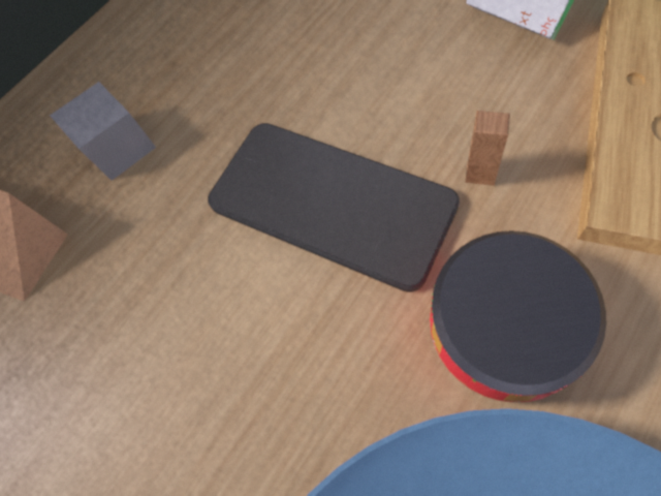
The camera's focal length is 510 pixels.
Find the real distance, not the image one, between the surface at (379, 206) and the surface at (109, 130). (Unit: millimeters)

about 173 mm

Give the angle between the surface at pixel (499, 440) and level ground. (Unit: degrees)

about 37 degrees

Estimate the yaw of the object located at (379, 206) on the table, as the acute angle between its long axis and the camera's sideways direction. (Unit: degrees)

about 27 degrees

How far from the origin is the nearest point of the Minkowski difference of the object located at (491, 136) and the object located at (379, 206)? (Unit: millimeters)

about 11 mm

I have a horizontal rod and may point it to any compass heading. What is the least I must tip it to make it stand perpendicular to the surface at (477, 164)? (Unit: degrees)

about 0 degrees

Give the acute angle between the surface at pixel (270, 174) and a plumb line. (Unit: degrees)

about 90 degrees

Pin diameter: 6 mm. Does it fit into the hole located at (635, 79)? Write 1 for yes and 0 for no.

1

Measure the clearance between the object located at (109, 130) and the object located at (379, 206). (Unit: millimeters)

about 59 mm

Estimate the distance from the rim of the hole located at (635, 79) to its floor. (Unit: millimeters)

about 3 mm

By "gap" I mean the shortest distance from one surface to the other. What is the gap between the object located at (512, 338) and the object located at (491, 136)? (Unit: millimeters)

about 45 mm

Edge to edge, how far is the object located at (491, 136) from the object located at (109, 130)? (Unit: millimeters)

about 211 mm

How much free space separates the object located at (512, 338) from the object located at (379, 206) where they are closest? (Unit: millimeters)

about 8 mm

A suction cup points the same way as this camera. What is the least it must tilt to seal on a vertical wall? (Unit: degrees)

about 64 degrees

